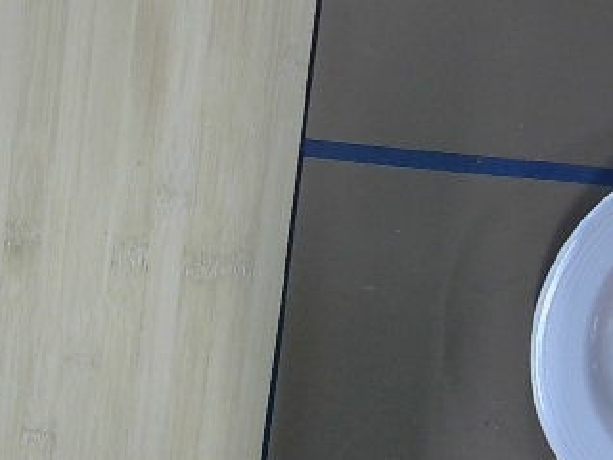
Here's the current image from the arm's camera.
viewer distance to the spot at pixel (269,342) (inches) = 19
measured depth of the spot at pixel (234,311) (inches) = 19
the spot at pixel (190,10) camera range (inches) = 18
distance camera to the spot at pixel (454,133) (inches) = 19
the spot at pixel (541,294) depth from viewpoint (inches) = 19
the spot at pixel (181,207) depth (from camera) (inches) = 18
